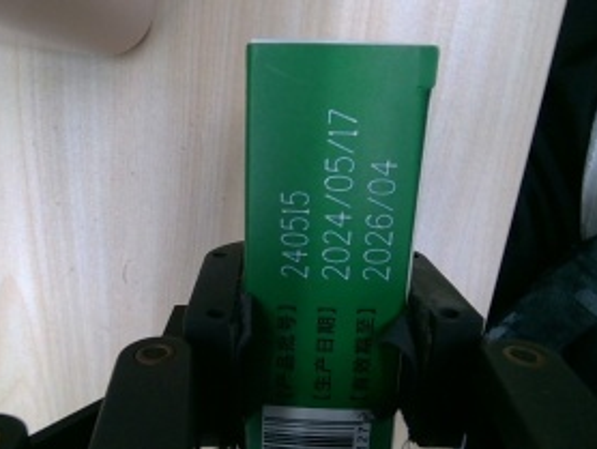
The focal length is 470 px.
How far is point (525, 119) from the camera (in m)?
0.203
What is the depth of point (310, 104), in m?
0.076
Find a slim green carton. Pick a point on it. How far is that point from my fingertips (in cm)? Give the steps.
Where the fingertips would meet: pixel (310, 289), depth ~ 11.4 cm
Slim green carton: pixel (338, 93), depth ~ 7.5 cm
Forward = object depth - fingertip depth = 7.5 - 11.4 = -3.9 cm
Right of the fingertips ~ 0.1 cm
Down from the fingertips ~ -3.4 cm
Total distance = sqrt(forward**2 + right**2 + down**2) = sqrt((-3.9)**2 + 0.1**2 + (-3.4)**2) = 5.2 cm
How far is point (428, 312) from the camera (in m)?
0.080
